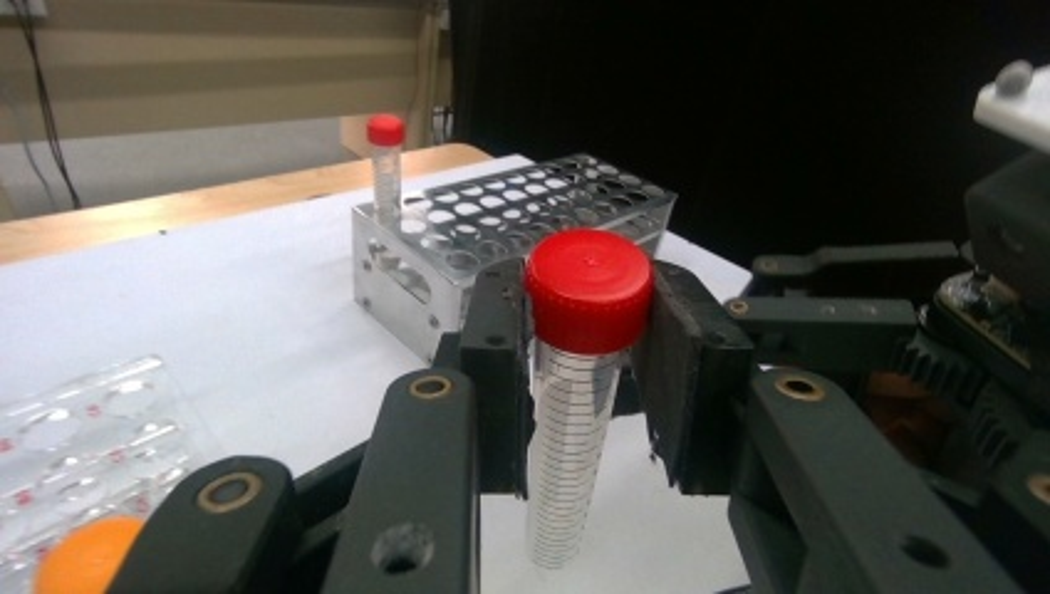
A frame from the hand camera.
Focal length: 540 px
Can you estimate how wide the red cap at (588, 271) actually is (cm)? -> About 2.2 cm
